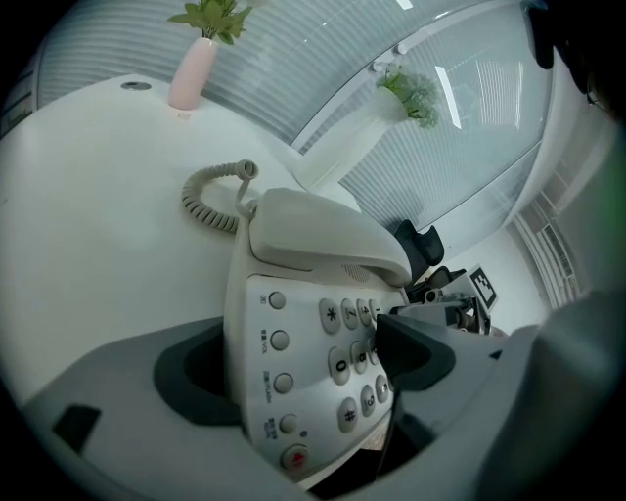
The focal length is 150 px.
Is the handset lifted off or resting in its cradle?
The handset is resting in its cradle.
Give me the range from the camera to the point at 358,204. [meters] Digits only.
0.685
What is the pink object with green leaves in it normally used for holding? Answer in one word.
Flowers
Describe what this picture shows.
A wide, round camera view shows a gripper around a white corded telephone on a white table, with a pink vase of green leaves and window blinds behind it.
Give me the depth of the point at 376,209. [meters] Digits only.
0.745
